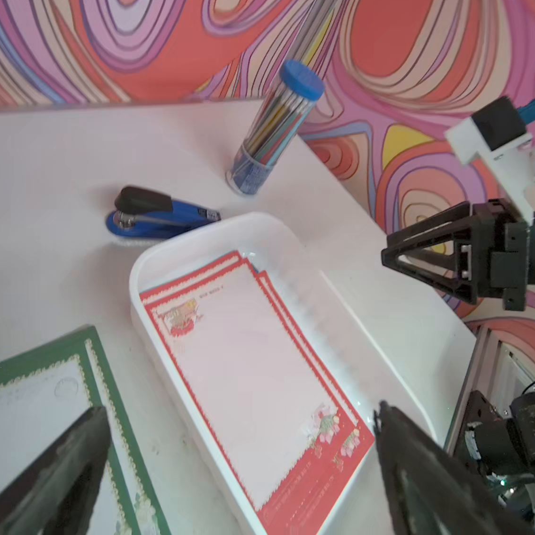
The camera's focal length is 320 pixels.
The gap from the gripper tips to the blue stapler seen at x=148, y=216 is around 33.9 cm.
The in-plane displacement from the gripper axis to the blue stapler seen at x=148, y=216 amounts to 11.6 cm left and 6.2 cm down.
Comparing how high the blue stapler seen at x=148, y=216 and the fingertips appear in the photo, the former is higher.
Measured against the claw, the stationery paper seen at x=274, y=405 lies right.
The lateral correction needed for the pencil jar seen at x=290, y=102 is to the right.
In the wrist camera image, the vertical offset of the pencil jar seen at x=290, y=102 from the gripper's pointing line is 5.6 cm up.
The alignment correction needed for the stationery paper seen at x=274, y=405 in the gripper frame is 4.0 cm right and 23.5 cm down.
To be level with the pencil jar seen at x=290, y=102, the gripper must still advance 41.9 cm.
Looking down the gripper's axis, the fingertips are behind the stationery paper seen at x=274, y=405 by 18.9 cm.
